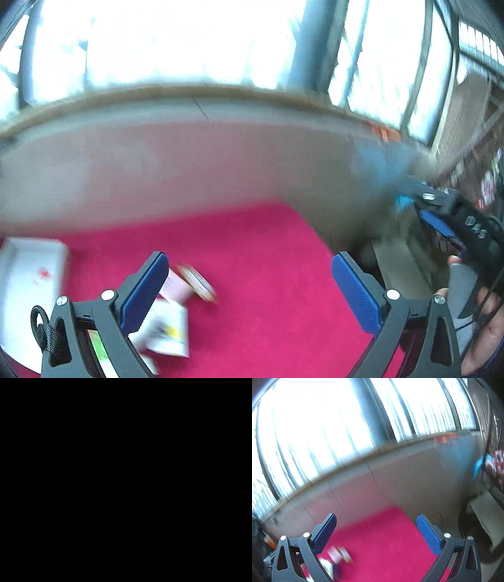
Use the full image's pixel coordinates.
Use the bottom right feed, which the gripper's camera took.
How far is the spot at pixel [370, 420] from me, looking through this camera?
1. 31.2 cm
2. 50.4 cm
2.
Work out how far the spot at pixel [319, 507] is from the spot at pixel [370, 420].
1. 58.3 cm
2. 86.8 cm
1.
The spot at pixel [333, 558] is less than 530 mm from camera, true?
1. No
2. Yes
2.
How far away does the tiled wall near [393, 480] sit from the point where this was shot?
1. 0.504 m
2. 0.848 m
1.
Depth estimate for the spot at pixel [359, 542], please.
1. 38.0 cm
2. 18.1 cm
1.
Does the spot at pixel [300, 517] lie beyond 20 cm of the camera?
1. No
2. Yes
2.
